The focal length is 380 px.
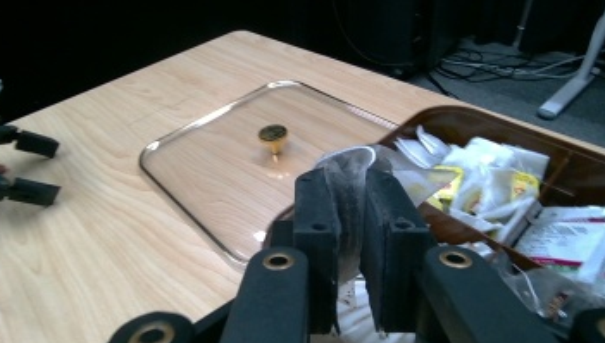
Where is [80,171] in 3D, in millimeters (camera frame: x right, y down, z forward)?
(-258, 0, 440)

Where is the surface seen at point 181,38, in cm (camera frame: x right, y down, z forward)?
(-45.9, -50.7, 143.8)

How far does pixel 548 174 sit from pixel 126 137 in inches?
18.58

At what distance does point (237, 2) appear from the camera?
5.137 feet

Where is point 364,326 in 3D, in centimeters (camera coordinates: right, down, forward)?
(3.6, 9.1, 21.7)

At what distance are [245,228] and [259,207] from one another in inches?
1.07

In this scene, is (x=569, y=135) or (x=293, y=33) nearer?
(x=569, y=135)

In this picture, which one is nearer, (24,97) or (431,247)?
(431,247)

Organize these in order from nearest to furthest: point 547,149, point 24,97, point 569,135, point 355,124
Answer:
point 547,149
point 355,124
point 24,97
point 569,135

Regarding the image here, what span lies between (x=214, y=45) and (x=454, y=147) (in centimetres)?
50.3

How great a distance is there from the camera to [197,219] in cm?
36.1

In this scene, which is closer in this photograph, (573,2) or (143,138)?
(143,138)

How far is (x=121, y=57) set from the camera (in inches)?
51.29

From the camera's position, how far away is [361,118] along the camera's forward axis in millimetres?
471

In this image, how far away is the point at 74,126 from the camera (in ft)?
1.696

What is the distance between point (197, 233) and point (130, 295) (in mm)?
75

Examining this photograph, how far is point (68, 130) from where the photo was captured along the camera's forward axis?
0.513 metres

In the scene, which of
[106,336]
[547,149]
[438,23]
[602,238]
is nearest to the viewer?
[602,238]

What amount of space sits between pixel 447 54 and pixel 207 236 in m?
1.948

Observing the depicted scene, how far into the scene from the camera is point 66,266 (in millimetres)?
334

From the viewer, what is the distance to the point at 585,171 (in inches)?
11.93

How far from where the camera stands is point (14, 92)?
113.2 centimetres

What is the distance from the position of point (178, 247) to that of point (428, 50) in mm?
1723
